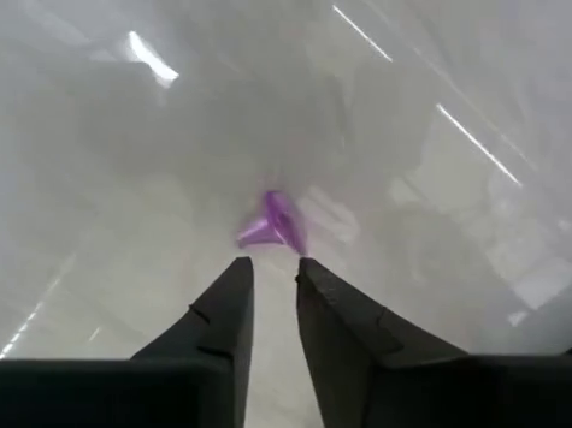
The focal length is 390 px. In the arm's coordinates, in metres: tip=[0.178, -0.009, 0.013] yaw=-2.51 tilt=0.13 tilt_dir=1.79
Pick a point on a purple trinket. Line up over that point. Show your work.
Purple trinket: at (271, 225)
Spot straight below the gripper: (282, 239)
Error right in the image ≈ -0.004 m
Error up in the image ≈ 0.005 m
Image right, in the arm's axes = (cos(yaw), sin(yaw)) = (cos(-2.51), sin(-2.51)) = (-0.807, -0.590)
Image up, in the arm's axes = (-sin(yaw), cos(yaw)) = (0.590, -0.807)
Move = error right × image right + error up × image up = -0.004 × (-0.807, -0.590) + 0.005 × (0.590, -0.807) = (0.006, -0.002) m
Target = tip + move = (0.178, -0.009) + (0.006, -0.002) = (0.184, -0.011) m
Length of the move = √(0.006² + (-0.002)²) = 0.006 m
Lined up to begin with (within 0.02 m)? 0.006 < 0.02, so yes
